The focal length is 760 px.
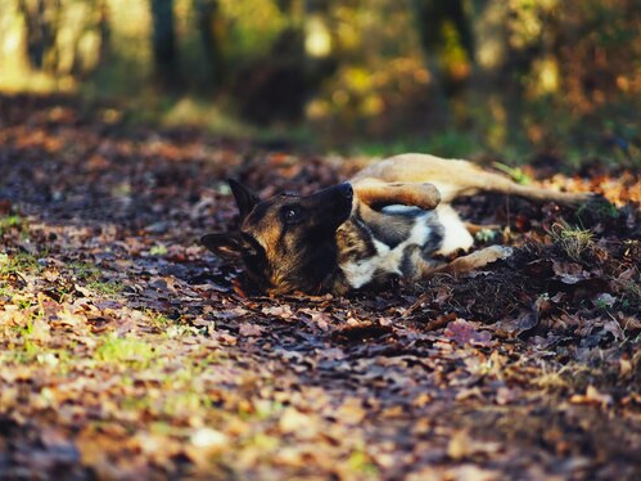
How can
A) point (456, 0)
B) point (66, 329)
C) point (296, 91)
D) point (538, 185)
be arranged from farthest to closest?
point (296, 91) → point (456, 0) → point (538, 185) → point (66, 329)

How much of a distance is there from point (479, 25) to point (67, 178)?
8.25m

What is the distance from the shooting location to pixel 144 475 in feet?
11.1

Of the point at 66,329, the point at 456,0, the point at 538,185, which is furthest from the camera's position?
the point at 456,0

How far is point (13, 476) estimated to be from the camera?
3.30 metres

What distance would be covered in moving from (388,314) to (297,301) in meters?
0.86

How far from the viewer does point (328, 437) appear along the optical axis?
3859mm

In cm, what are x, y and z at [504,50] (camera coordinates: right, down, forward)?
(362, -373, 1505)

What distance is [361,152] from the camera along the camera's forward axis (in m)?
14.4

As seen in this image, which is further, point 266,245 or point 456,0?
point 456,0

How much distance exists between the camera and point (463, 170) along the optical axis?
7887mm

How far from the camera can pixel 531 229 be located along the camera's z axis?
7846mm

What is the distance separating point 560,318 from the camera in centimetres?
567

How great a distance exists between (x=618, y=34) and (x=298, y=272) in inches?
345

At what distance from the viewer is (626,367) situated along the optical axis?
4.65 meters

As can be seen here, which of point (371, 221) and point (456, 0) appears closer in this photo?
point (371, 221)

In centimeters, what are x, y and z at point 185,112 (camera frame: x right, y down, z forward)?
(-369, -350, 2093)

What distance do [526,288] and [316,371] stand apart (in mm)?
2196

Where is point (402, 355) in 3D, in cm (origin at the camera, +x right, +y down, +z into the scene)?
(56, 78, 518)

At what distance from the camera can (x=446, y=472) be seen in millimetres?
3571

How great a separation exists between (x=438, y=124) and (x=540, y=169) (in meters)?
9.46

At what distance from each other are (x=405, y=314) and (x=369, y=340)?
0.73 metres

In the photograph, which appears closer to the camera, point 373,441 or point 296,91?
point 373,441
